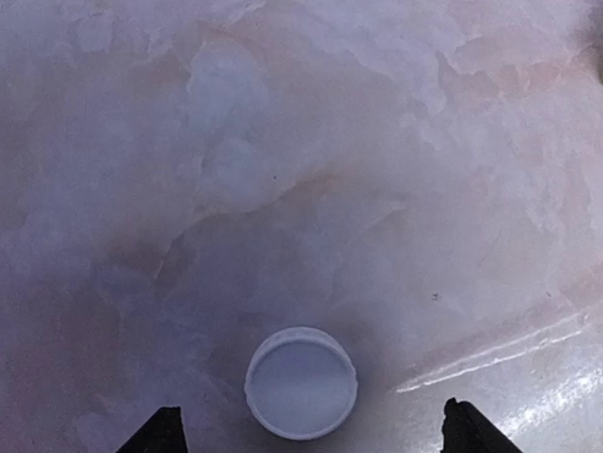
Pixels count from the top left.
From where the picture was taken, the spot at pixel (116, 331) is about 11.7 centimeters away.
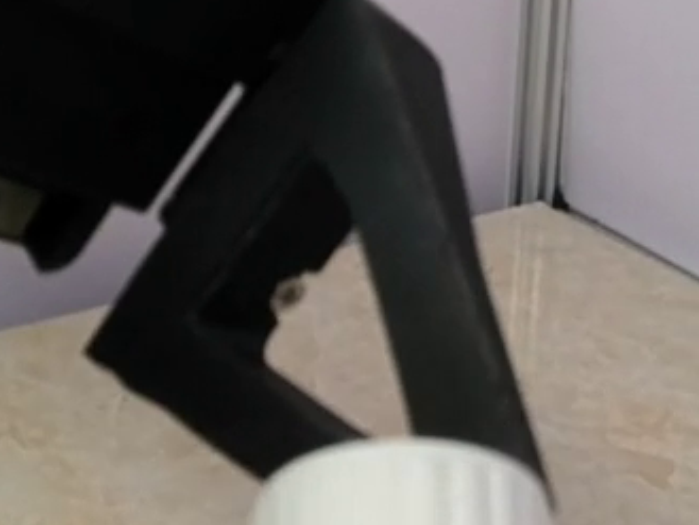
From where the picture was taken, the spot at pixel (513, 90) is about 94.2 centimeters away.
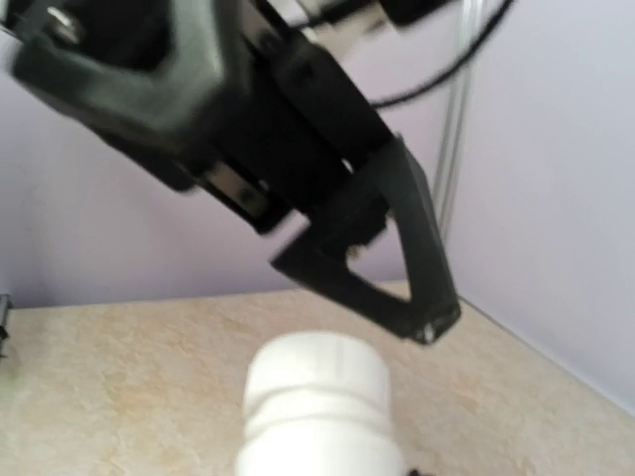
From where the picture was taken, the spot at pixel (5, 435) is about 41.5 centimeters away.
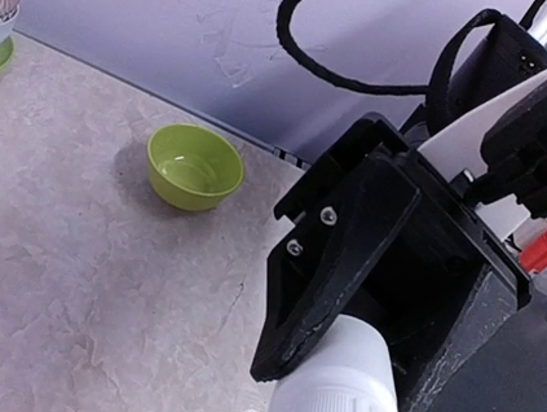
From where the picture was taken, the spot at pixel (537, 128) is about 11.4 centimeters away.
